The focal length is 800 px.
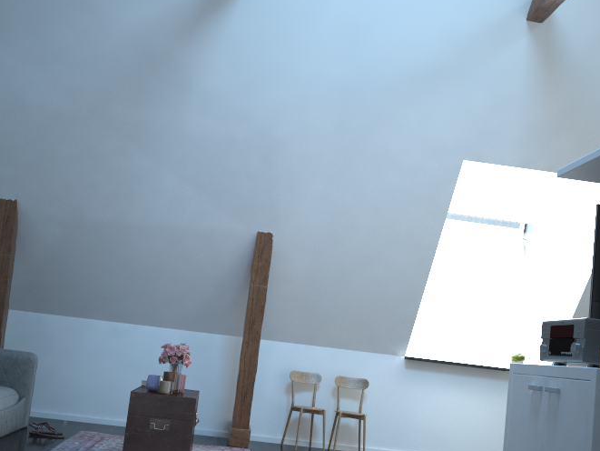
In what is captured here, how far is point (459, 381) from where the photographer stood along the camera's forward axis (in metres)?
7.82

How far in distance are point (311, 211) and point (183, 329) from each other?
1776 mm

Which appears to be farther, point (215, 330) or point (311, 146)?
point (215, 330)

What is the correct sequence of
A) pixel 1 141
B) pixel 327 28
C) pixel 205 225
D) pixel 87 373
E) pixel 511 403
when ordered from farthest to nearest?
pixel 87 373 → pixel 205 225 → pixel 1 141 → pixel 327 28 → pixel 511 403

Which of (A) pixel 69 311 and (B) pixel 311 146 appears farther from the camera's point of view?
(A) pixel 69 311

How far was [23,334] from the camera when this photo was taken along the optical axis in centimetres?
746

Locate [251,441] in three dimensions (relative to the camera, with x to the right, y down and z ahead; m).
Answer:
(-0.45, 2.02, 7.46)

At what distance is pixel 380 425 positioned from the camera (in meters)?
7.68

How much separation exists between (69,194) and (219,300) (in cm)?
166

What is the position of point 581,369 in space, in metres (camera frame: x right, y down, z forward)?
(1.05, 0.54, 3.02)

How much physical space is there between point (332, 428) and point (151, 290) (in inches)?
83.7

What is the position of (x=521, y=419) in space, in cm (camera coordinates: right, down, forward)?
(97, 85, 352)

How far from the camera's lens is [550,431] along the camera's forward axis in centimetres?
321

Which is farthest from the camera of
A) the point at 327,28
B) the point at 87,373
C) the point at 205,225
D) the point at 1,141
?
the point at 87,373

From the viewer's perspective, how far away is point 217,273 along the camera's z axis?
7273 mm

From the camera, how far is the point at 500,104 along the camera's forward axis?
6.42 m

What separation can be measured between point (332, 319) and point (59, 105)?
3.10 meters

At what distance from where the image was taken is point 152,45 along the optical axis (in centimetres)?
616

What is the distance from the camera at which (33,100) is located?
6388 mm

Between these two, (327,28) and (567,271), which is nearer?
(327,28)

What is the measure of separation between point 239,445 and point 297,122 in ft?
9.20

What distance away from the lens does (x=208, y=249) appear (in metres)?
7.14

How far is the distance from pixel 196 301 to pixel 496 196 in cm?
307
